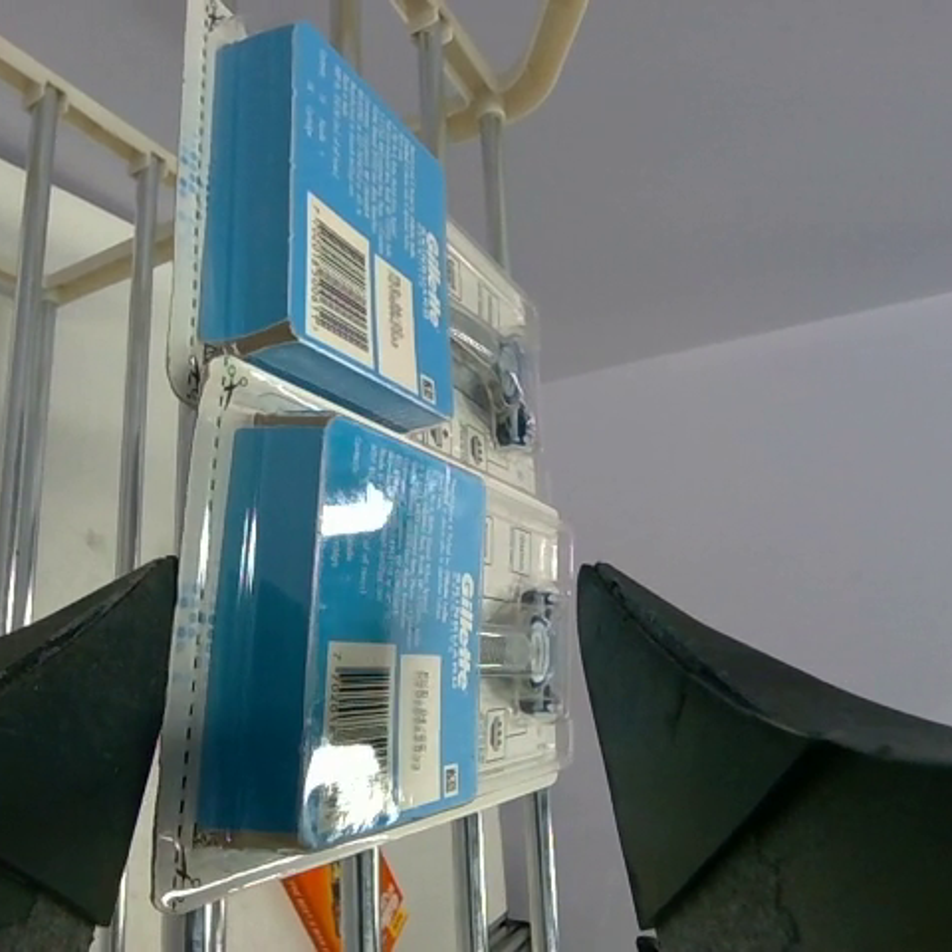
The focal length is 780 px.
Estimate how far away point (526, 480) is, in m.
0.297
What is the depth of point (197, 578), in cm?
14.6
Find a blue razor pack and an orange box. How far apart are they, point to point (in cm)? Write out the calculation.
Blue razor pack: pixel (324, 248), depth ≈ 17.1 cm
Orange box: pixel (316, 891), depth ≈ 66.2 cm
Gap in the image plane ≈ 40.4 cm
Depth gap = 66.2 − 17.1 = 49.1 cm
Distance = √(gap in the image plane² + depth gap²) = √(40.4² + 49.1²) = 63.6 cm
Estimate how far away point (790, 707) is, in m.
0.078
